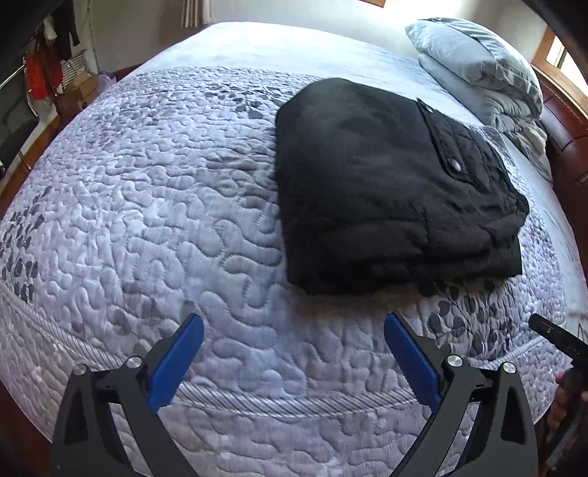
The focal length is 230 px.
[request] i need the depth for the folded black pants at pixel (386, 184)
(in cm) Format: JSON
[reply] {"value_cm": 13}
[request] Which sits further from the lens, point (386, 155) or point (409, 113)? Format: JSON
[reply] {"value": "point (409, 113)"}
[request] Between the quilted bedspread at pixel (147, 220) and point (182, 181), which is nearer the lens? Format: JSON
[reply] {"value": "quilted bedspread at pixel (147, 220)"}
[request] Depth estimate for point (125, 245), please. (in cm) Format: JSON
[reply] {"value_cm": 16}
